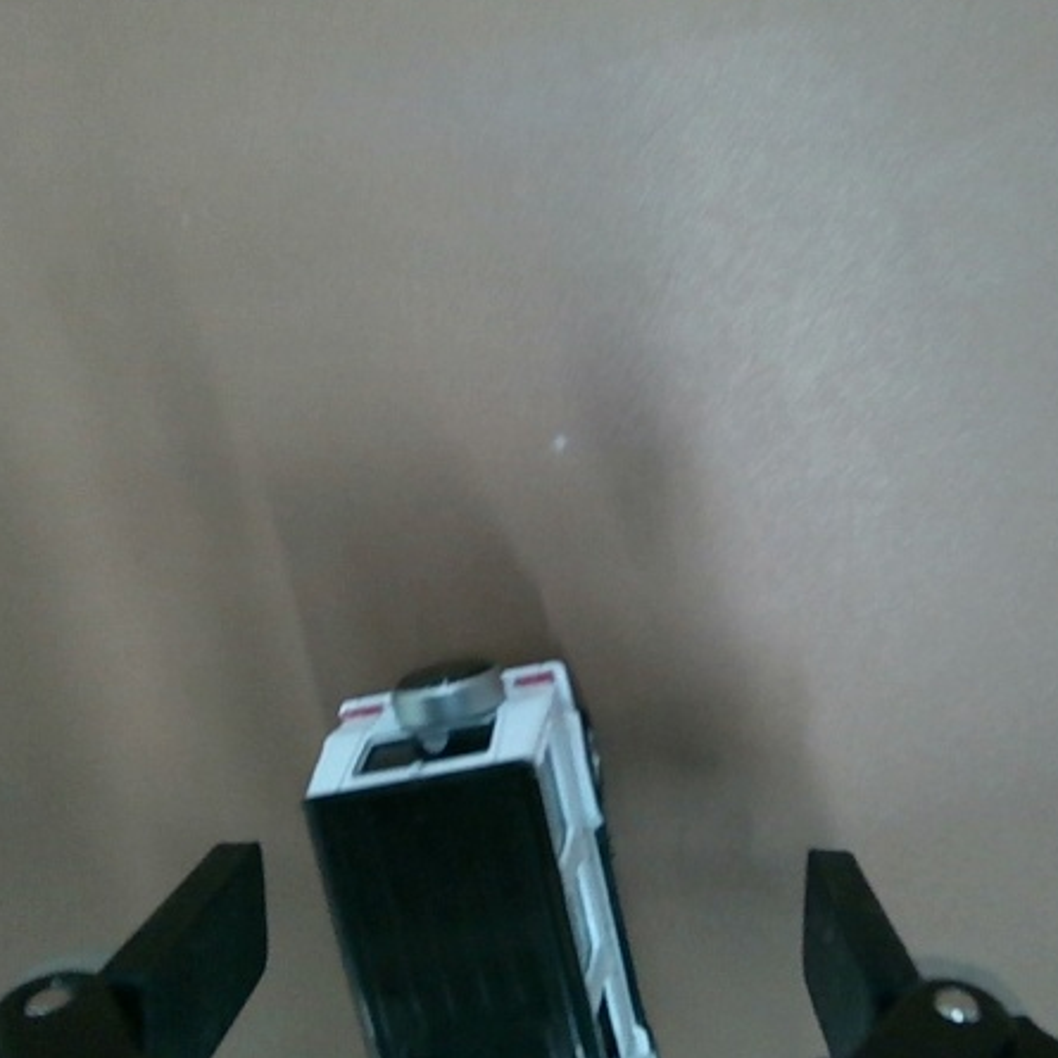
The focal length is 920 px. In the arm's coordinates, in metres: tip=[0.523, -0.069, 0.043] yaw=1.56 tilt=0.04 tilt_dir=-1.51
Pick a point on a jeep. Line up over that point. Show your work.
Jeep: pixel (471, 883)
Spot straight below the gripper: (545, 869)
Error right in the picture ≈ -0.013 m
Error up in the picture ≈ -0.002 m
Picture right, in the arm's axes = (cos(yaw), sin(yaw)) = (cos(1.56), sin(1.56)) = (0.011, 1.000)
Picture up, in the arm's axes = (-sin(yaw), cos(yaw)) = (-1.000, 0.011)
Move = error right × picture right + error up × picture up = -0.013 × (0.011, 1.000) + (-0.002) × (-1.000, 0.011) = (0.002, -0.013) m
Goal = tip + move = (0.523, -0.069) + (0.002, -0.013) = (0.525, -0.082) m
Distance to move = √(0.002² + (-0.013)²) = 0.013 m
Lined up to begin with (within 0.02 m)? 0.013 < 0.02, so yes
